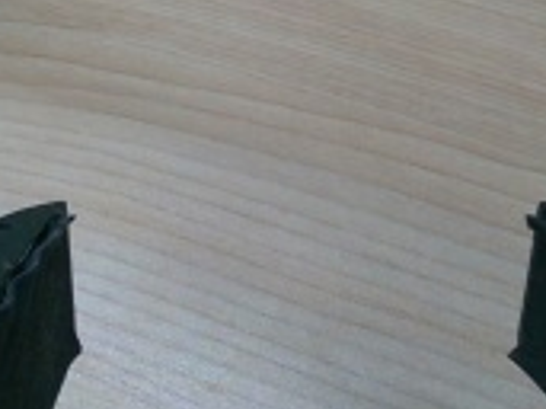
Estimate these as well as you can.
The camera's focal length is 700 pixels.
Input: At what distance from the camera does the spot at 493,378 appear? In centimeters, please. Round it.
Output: Depth: 15 centimeters.
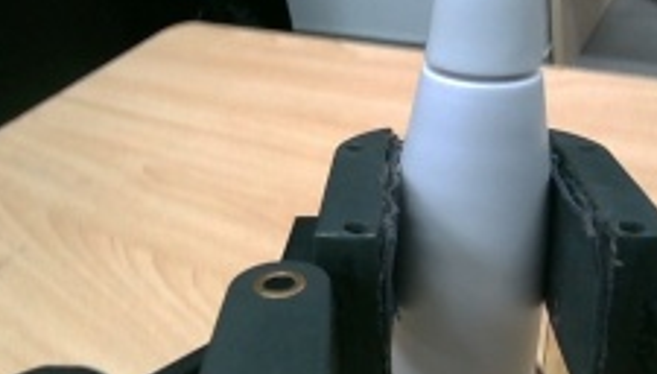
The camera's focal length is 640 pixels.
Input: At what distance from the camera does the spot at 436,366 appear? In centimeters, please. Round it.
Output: Depth: 10 centimeters.
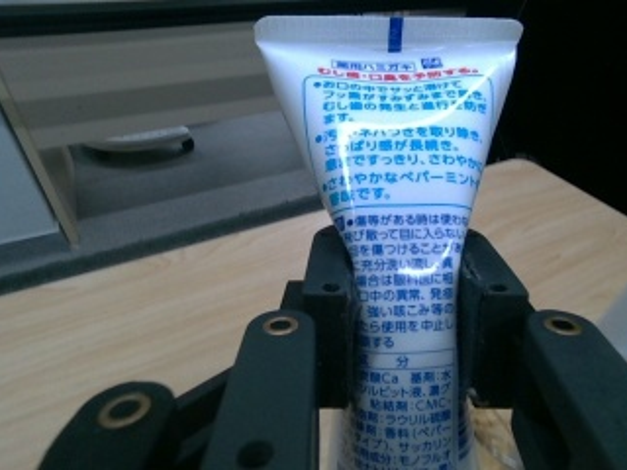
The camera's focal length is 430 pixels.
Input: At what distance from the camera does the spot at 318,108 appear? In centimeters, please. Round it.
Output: Depth: 9 centimeters.
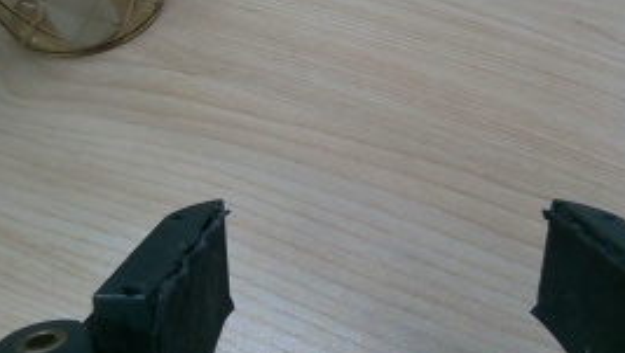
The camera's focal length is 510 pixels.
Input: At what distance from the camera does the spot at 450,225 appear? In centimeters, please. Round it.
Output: Depth: 16 centimeters.
